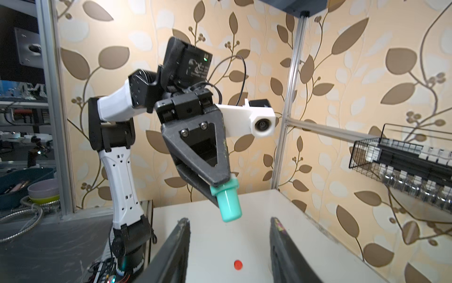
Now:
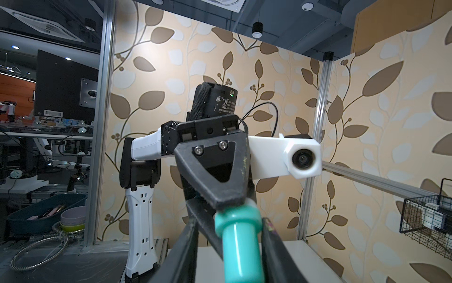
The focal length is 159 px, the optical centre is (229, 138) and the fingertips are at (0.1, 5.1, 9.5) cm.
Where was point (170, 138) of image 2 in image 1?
[140, 89]
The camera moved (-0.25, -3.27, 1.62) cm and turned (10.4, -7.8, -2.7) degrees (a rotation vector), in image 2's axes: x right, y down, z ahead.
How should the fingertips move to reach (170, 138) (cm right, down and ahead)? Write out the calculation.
In image 1: (140, 89)
Lens distortion: small, but non-square pixels can throw off triangulation
Estimated depth ≈ 29.5 cm
Right of the camera = (x - centre x) × depth / focal length = (170 - 229) × 29.5 / 159 = -10.9 cm
Down from the camera = (y - centre y) × depth / focal length = (138 - 138) × 29.5 / 159 = 0.0 cm
Offset = (right, down, depth) - fingertips = (-10.9, 0.0, 29.5) - (0.1, 5.1, 9.5) = (-11.0, -5.1, 20.0) cm
Between the fingers? no
